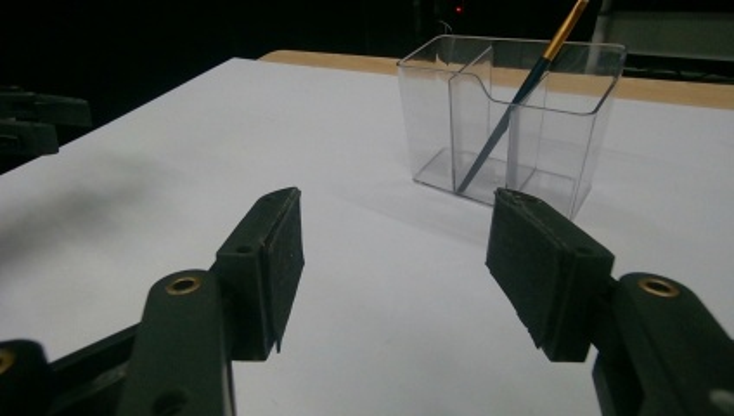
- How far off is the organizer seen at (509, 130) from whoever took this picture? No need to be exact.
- Looks like 23cm.
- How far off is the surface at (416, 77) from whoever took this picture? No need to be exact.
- Looks like 25cm.
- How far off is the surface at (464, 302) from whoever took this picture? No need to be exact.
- Looks like 23cm.
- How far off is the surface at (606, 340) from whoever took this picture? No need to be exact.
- Looks like 7cm.
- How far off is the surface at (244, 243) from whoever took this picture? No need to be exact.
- Looks like 8cm.
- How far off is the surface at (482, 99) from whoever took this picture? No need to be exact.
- Looks like 23cm.
